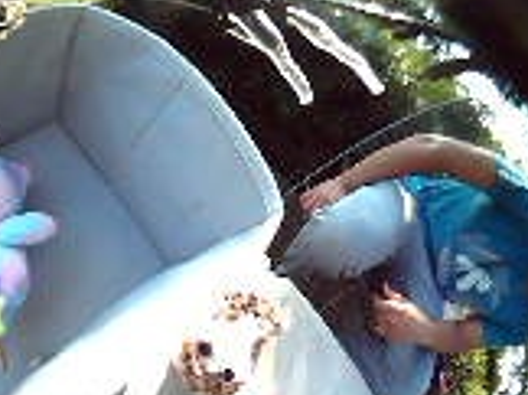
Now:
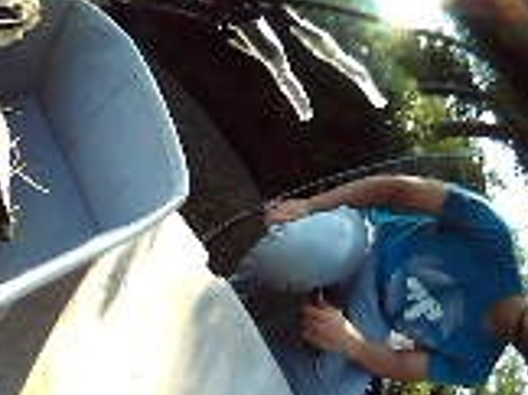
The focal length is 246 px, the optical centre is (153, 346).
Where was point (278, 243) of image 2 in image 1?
[327, 231]
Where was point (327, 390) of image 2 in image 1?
[400, 377]
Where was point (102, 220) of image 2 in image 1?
[169, 246]
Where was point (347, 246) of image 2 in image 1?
[393, 224]
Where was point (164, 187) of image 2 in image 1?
[254, 205]
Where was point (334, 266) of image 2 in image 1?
[385, 245]
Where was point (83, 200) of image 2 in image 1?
[139, 227]
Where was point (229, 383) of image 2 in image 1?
[308, 386]
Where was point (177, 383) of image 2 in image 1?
out of view
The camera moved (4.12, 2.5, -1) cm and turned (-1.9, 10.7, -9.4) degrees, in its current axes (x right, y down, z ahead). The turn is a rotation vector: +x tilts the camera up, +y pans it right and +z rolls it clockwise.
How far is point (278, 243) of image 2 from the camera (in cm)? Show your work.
In image 1: (327, 231)
Lens distortion: too large to triangulate
Estimated depth: about 45.3 cm
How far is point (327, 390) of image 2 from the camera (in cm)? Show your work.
In image 1: (400, 377)
Lens distortion: too large to triangulate
Estimated depth: about 59.8 cm
